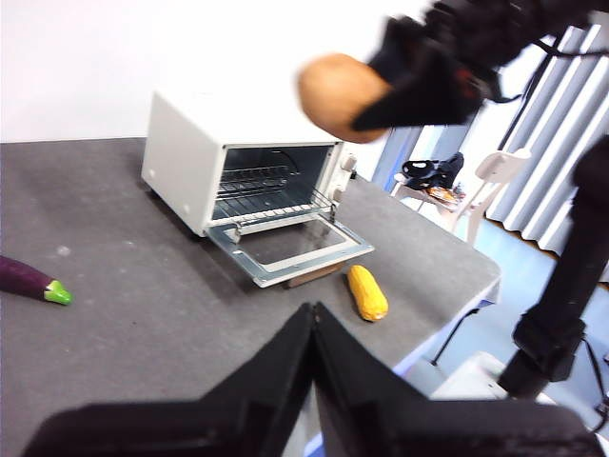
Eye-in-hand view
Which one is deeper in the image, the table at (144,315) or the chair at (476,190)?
the chair
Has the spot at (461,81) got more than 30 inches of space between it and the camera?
no
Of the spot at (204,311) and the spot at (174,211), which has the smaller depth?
It's the spot at (204,311).
